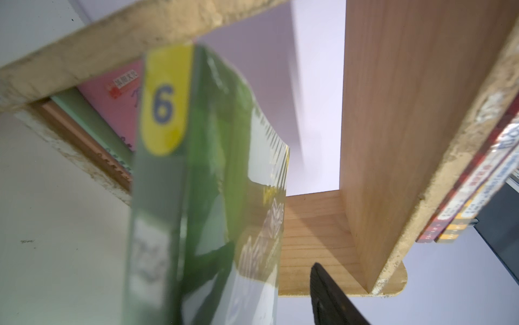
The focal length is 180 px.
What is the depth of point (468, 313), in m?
0.529
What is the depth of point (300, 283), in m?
0.330
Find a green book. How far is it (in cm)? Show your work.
Location: (69, 99)
Edge pixels: (90, 135), (104, 121)
Apparent span = √((104 - 90)² + (135 - 121)²) = 20 px
True span ≈ 1.1 cm
Distance from the camera = focal length · true span / apparent span = 180 · 1.1 / 20 = 9.9 cm
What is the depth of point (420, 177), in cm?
12.2
